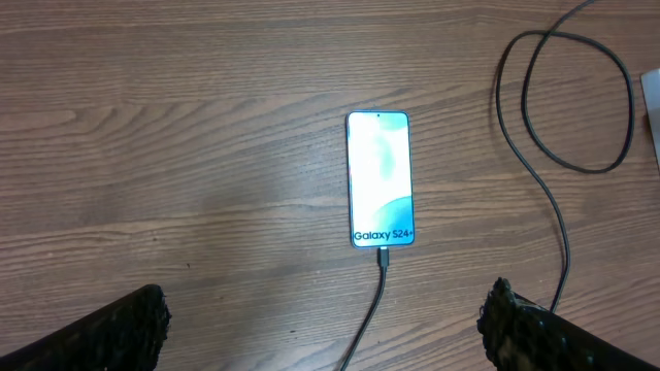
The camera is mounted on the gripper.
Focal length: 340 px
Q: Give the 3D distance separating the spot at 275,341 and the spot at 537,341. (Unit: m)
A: roughly 0.343 m
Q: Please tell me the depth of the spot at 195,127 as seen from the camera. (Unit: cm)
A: roughly 37.2 cm
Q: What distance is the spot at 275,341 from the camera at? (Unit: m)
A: roughly 0.370 m
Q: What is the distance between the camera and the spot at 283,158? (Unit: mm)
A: roughly 386 mm
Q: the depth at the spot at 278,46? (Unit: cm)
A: roughly 39.4 cm
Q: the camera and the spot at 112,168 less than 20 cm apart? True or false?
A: false
